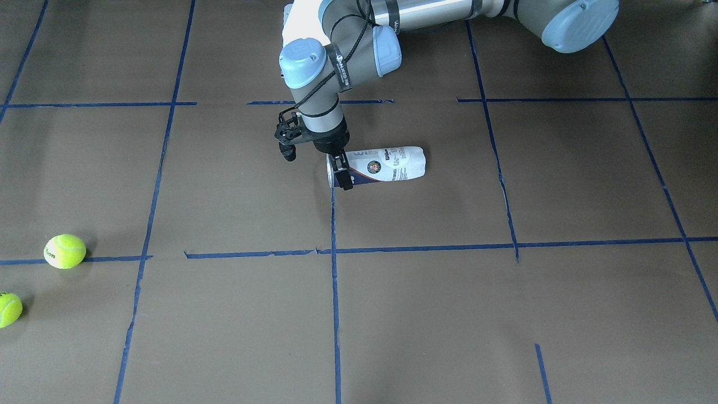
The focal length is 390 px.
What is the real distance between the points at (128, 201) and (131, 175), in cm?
6.8
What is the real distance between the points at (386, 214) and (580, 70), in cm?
70.8
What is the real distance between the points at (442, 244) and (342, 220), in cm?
22.7
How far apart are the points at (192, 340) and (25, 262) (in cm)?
38.7
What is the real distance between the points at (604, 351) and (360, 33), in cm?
76.7
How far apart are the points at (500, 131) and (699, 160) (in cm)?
49.9
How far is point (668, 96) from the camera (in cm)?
106.2
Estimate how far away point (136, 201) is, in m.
0.856
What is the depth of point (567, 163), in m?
0.956
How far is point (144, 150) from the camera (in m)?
0.917
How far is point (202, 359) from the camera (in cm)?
73.6
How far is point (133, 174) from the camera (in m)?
0.886
